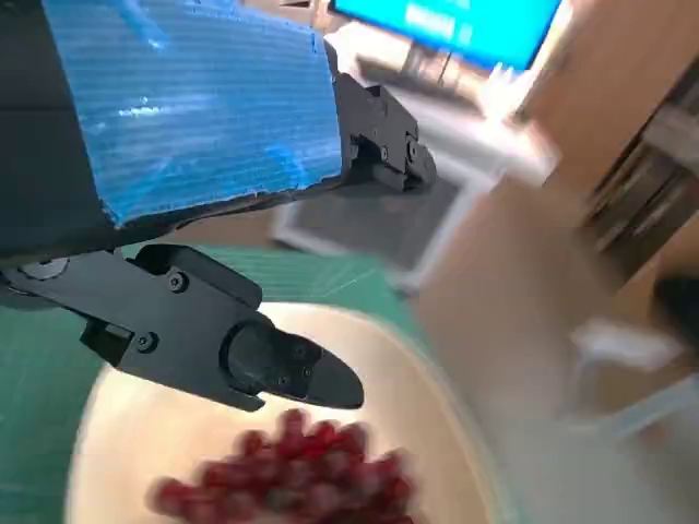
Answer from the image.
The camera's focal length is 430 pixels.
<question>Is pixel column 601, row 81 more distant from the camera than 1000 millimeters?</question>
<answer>yes</answer>
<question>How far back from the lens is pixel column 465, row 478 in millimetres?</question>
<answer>Close to 286 millimeters.</answer>
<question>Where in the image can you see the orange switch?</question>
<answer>I can't see the orange switch here.</answer>
